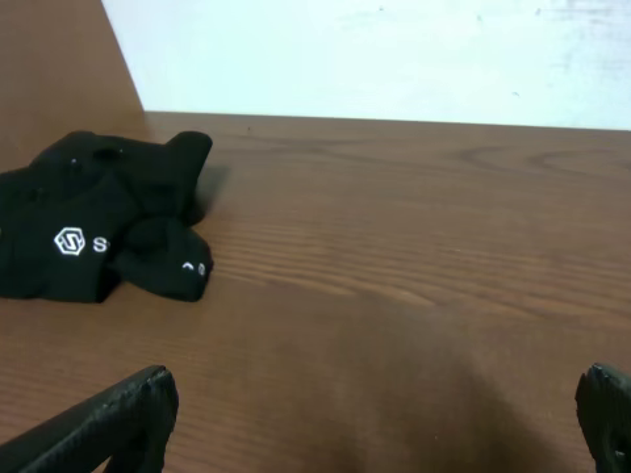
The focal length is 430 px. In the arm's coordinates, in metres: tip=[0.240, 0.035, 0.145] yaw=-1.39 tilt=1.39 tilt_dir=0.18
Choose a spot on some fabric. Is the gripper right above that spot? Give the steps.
Fabric: pixel (74, 224)
Spot straight below the gripper: below the image
Error right in the image ≈ -0.240 m
Error up in the image ≈ 0.214 m
Image right, in the arm's axes = (cos(yaw), sin(yaw)) = (cos(-1.39), sin(-1.39)) = (0.180, -0.984)
Image up, in the arm's axes = (-sin(yaw), cos(yaw)) = (0.984, 0.180)
Move = error right · image right + error up · image up = -0.240 · (0.180, -0.984) + 0.214 · (0.984, 0.180) = (0.167, 0.275) m
Target = tip + move = (0.240, 0.035) + (0.167, 0.275) = (0.407, 0.310) m
Distance to move = √(0.167² + 0.275²) = 0.322 m
Lined up (within 0.02 m)? 0.322 ≥ 0.02, so no
